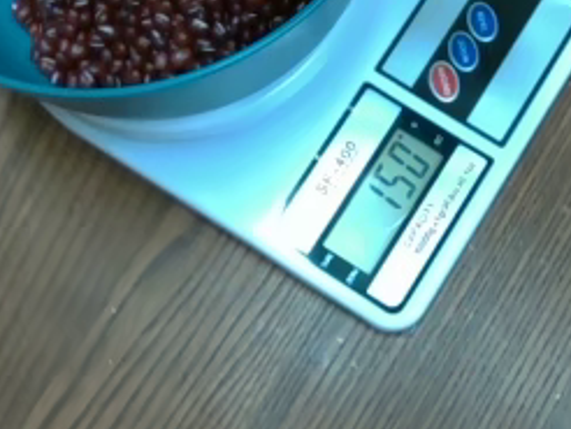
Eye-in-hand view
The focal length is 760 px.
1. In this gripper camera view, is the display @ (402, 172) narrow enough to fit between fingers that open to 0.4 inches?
No.
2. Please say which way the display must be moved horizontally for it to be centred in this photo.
left
